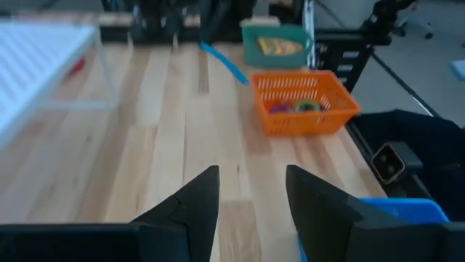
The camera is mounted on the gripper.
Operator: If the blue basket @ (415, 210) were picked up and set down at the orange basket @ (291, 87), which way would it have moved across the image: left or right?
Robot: Left.
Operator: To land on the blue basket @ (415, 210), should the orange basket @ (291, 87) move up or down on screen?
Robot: Down.
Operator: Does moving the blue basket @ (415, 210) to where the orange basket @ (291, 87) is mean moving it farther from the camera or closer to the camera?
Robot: Farther.
